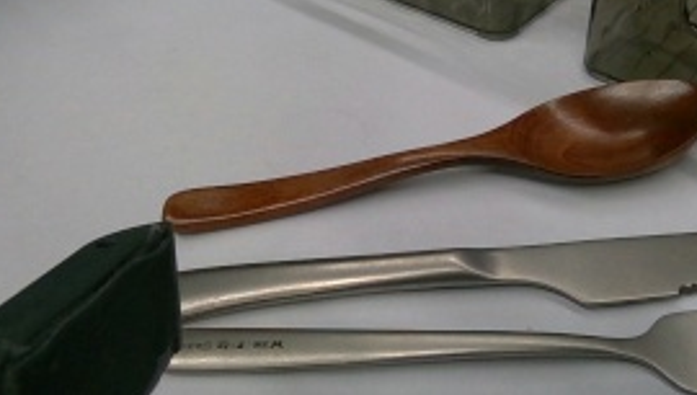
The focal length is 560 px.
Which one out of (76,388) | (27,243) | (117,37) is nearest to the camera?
(76,388)

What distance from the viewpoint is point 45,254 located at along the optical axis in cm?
19.8

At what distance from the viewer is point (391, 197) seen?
187 millimetres

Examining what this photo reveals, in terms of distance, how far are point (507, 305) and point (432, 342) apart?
2.4cm

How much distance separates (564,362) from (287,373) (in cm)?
7.2

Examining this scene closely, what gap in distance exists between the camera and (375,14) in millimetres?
269

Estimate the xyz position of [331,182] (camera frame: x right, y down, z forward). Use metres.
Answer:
(-0.005, -0.005, 0.189)

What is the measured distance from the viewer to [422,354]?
145 millimetres

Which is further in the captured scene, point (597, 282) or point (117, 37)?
point (117, 37)

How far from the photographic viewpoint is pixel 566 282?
0.15 m

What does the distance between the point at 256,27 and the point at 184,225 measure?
130 millimetres

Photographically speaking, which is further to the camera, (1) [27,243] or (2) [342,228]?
(1) [27,243]

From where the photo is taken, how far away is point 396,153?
0.617ft

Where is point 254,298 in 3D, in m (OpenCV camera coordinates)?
(-0.027, 0.030, 0.167)

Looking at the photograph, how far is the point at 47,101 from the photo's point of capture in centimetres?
26.4

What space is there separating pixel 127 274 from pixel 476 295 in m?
0.11

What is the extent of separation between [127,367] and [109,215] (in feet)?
0.48

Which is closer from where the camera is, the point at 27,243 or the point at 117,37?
the point at 27,243

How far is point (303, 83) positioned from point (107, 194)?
88 mm

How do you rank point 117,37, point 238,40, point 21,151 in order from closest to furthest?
point 21,151
point 238,40
point 117,37

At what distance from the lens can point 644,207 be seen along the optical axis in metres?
0.17

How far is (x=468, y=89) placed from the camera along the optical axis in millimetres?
219

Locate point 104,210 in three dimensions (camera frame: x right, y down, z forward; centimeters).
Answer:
(-8.7, 0.5, 20.7)
